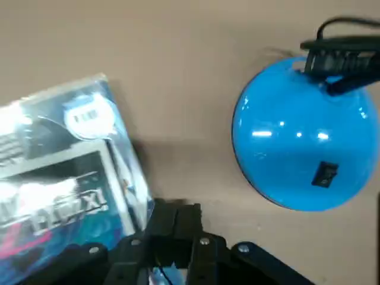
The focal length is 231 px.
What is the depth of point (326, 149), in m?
0.19
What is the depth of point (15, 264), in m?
0.14
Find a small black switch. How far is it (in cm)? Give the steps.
Position in the image: (324, 174)
Opposite edges: (320, 186), (331, 162)
Apparent size = sqrt((331 - 320)**2 + (186 - 162)**2) = 26 px
Real size ~ 2.1 cm
Depth = focal length * real size / apparent size = 231 * 2.1 / 26 = 18.7 cm
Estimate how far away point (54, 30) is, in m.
0.18
